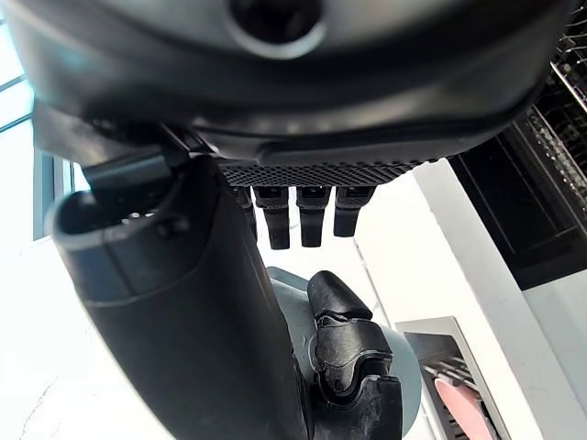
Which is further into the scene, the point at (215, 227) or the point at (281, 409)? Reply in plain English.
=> The point at (281, 409) is the farther one.
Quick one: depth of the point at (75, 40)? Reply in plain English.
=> The depth is 3.9 cm.
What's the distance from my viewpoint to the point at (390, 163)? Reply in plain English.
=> Close to 6.8 cm.
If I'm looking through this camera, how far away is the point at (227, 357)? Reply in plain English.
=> Its depth is about 6.1 cm.
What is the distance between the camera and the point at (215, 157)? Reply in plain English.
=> Somewhere near 6.3 cm.
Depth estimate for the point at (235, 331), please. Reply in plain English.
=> Maybe 6.1 cm.
